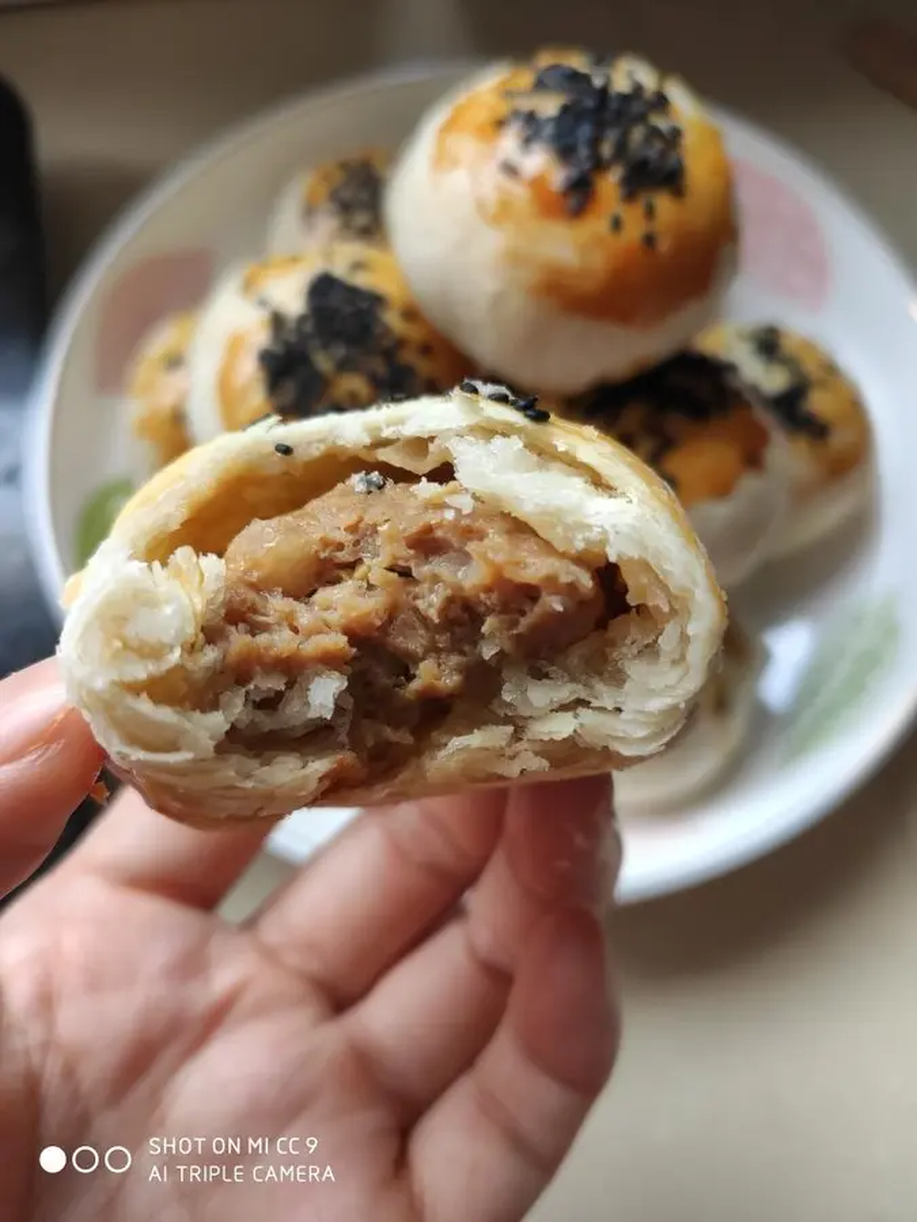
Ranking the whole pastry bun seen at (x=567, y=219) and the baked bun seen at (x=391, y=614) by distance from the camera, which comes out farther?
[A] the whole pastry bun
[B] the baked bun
A

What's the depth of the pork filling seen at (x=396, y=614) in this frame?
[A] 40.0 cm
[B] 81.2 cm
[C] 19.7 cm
C

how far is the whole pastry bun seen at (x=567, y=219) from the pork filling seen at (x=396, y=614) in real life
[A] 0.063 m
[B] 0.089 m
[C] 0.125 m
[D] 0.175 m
B

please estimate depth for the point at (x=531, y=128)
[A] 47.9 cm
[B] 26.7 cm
B

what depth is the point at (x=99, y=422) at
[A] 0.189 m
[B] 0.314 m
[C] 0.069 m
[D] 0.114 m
B

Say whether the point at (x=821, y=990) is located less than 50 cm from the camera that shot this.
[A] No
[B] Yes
B

